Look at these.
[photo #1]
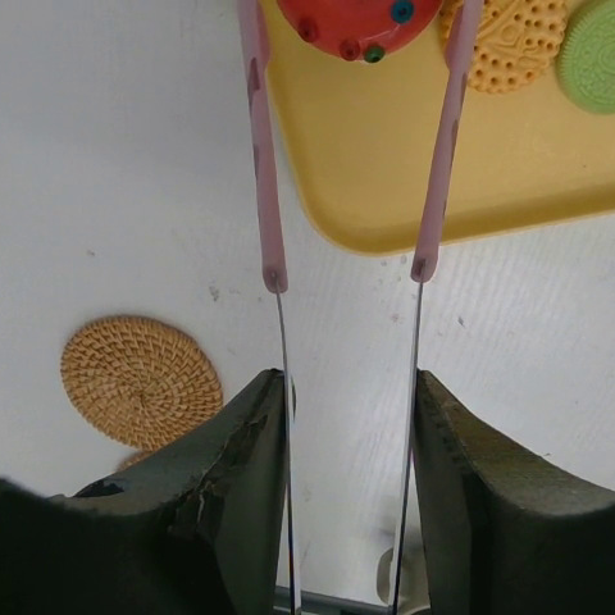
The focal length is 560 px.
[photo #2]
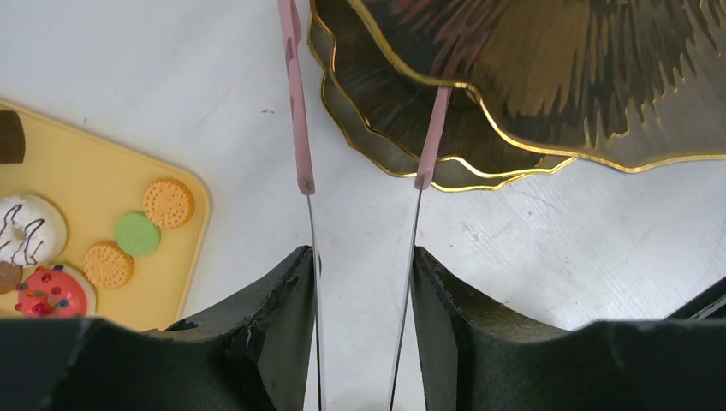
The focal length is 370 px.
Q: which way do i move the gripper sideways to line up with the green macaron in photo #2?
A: left
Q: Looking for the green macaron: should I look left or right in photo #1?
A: right
